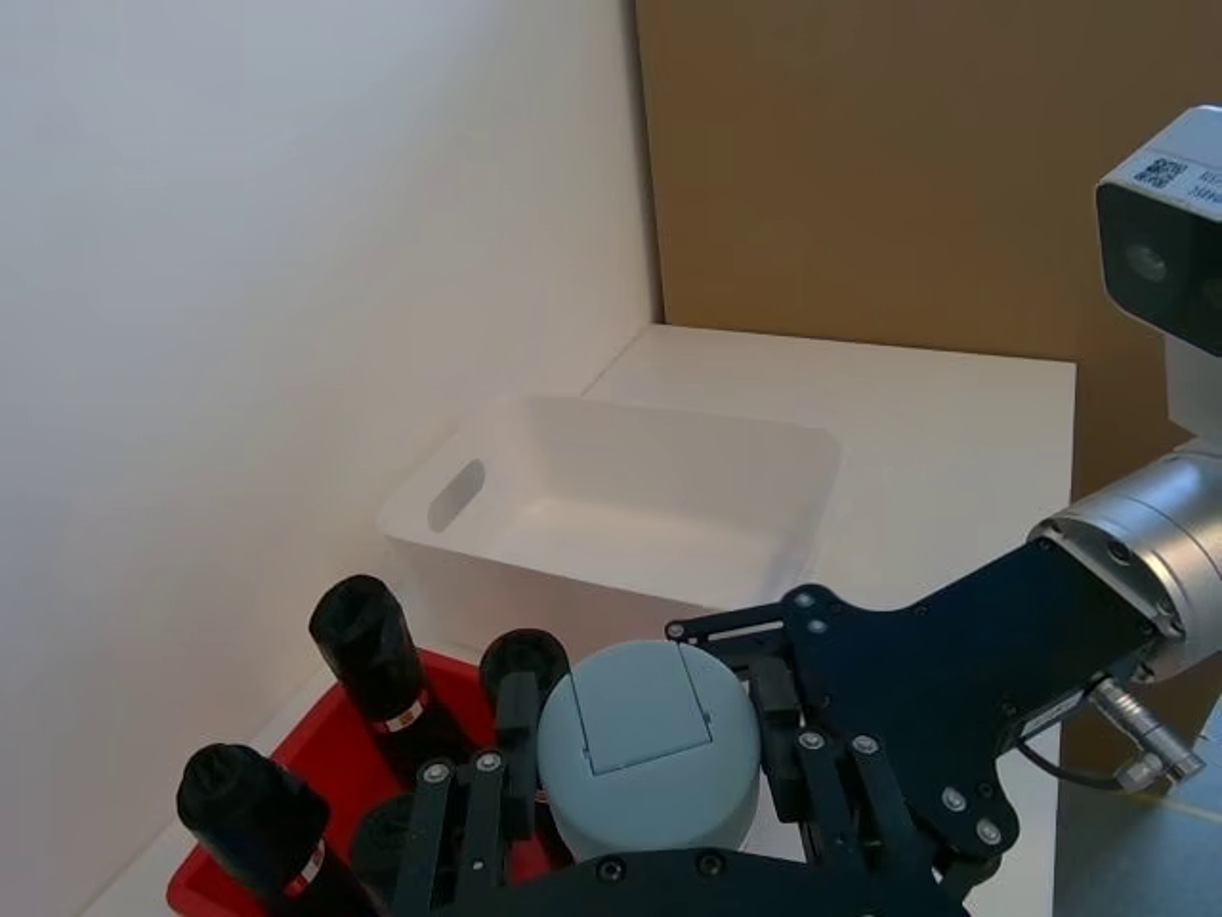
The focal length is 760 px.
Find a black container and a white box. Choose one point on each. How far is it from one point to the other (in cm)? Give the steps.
Black container: at (260, 822), depth ≈ 31.7 cm
White box: at (587, 520), depth ≈ 66.9 cm
Difference in the image plane ≈ 15.8 cm
Depth difference = 66.9 - 31.7 = 35.2 cm
Distance = sqrt(difference in the image plane^2 + depth difference^2) = sqrt(15.8^2 + 35.2^2) = 38.6 cm
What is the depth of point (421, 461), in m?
0.644
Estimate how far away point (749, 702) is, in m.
0.173
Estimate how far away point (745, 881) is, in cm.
13.0
